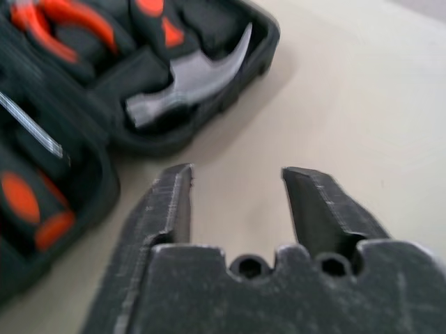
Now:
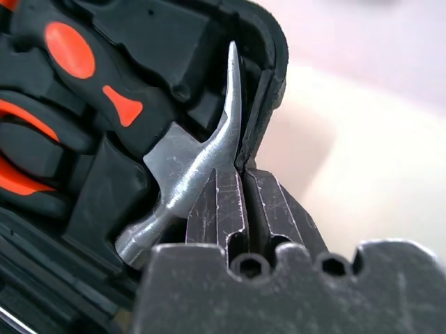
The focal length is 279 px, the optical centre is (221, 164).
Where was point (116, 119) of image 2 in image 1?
moved
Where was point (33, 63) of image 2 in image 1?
out of view
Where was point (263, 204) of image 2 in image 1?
on the gripper
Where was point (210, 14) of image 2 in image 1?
moved
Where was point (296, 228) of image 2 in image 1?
on the gripper
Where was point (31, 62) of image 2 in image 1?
out of view
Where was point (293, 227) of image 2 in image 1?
on the gripper
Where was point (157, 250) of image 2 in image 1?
on the gripper
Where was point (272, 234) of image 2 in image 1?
on the gripper
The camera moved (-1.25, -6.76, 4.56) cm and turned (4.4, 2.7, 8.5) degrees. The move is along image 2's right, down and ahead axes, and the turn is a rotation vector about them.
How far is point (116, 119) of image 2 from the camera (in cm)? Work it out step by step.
Same point in image 1: it moved, so can't triangulate
Depth by eye ≈ 9.9 cm
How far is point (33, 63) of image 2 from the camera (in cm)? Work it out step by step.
Same point in image 1: out of view, so can't triangulate
Depth by eye ≈ 10.9 cm
